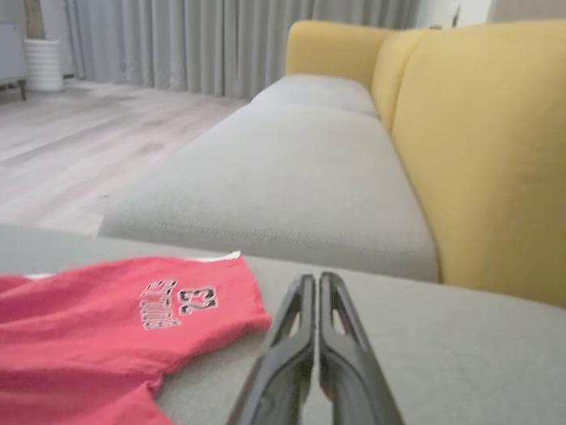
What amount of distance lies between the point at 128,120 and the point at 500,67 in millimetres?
2399

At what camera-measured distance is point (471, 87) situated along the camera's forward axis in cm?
67.6

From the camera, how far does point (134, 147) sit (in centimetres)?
207.2

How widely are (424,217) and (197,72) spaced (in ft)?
10.92

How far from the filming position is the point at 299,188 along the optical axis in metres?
0.73

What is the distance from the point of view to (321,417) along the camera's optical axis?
0.882ft

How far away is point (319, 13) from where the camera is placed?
338.7cm

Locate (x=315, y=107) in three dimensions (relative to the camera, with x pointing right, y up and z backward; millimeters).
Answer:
(124, 386, -1498)

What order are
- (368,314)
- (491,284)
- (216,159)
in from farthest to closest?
(216,159)
(491,284)
(368,314)

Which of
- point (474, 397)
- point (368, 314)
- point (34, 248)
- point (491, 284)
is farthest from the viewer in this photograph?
point (491, 284)

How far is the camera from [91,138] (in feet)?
7.09

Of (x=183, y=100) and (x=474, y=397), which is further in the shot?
(x=183, y=100)

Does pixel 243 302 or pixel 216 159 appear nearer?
pixel 243 302

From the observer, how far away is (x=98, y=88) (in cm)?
345.6

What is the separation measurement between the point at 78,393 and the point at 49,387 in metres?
0.02

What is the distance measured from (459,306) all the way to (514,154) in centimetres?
22.0

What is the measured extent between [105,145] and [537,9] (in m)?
1.90

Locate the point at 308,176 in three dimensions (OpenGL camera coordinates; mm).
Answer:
(51, 71, -797)

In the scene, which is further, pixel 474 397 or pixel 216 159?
pixel 216 159

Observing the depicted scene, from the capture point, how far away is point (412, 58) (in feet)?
4.62

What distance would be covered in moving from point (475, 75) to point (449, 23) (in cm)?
174.2

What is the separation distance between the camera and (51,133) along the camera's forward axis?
2205mm

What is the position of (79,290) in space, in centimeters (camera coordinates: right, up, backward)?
(-17.6, -6.9, -34.8)
